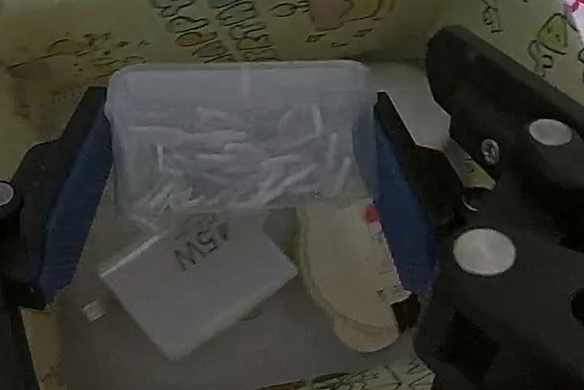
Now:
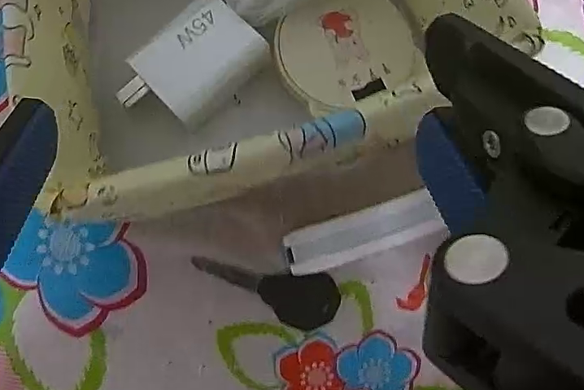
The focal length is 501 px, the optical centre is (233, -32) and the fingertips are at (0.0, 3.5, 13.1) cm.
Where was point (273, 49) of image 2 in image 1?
[299, 260]
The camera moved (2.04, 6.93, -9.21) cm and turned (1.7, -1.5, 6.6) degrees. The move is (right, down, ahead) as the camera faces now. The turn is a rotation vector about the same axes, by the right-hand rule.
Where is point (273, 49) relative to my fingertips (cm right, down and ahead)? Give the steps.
Same point in image 1: (299, 260)
Lens distortion: too large to triangulate
Estimated depth ≈ 24.8 cm
Right of the camera = (x − centre x) × depth ÷ focal length = (273 − 233) × 24.8 ÷ 501 = 2.0 cm
Down from the camera = (y − centre y) × depth ÷ focal length = (49 − (-32)) × 24.8 ÷ 501 = 4.0 cm
Offset = (right, down, depth) − fingertips = (2.0, 4.0, 24.8) − (0.0, 3.5, 13.1) = (2.0, 0.5, 11.7) cm
If I closed now, would that point be between the fingertips? no
